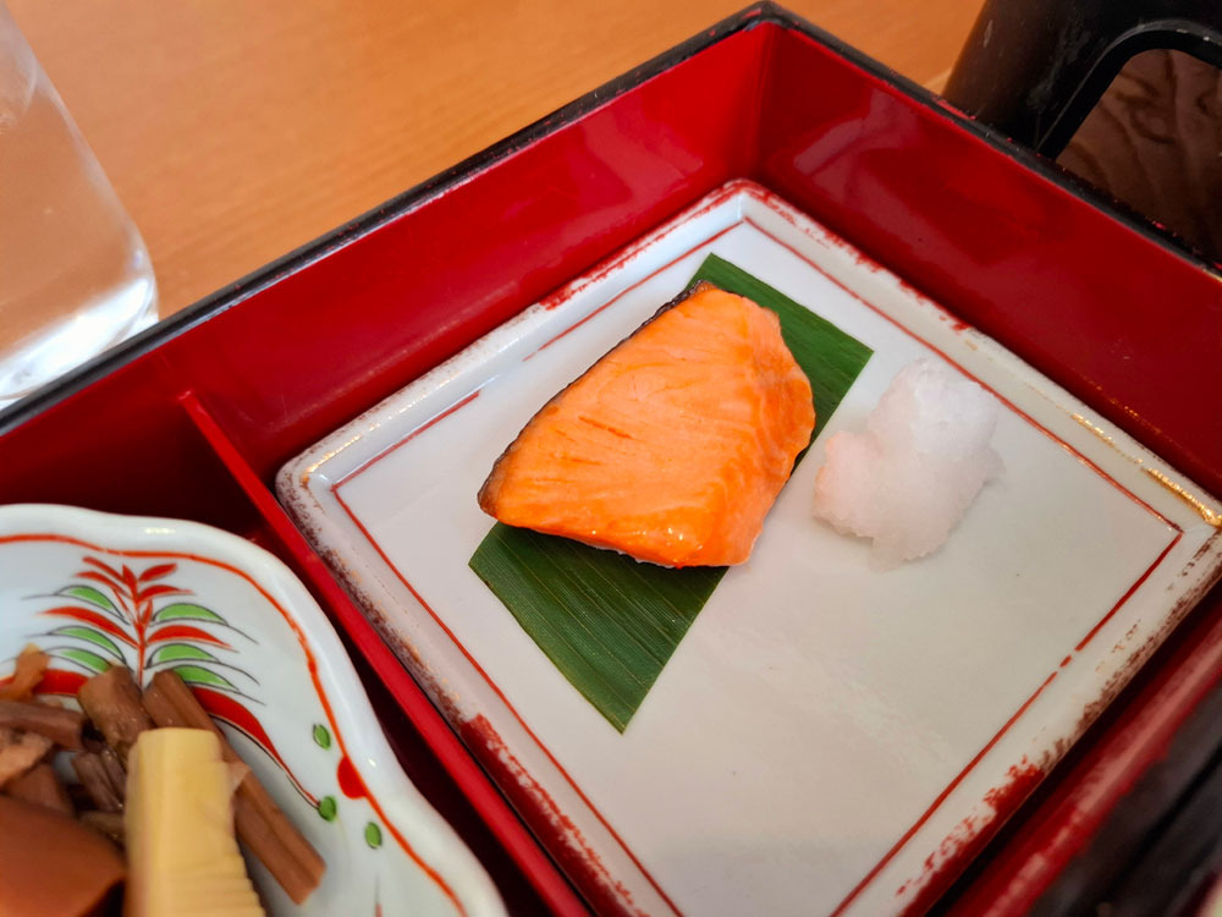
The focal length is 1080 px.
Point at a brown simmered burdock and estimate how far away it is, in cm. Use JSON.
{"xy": [247, 796], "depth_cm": 18.9}
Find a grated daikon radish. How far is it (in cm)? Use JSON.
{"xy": [912, 464], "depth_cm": 24.3}
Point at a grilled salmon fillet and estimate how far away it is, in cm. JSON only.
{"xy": [665, 438], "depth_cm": 24.2}
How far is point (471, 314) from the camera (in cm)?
27.0
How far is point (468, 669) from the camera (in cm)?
23.2
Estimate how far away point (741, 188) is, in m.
0.30
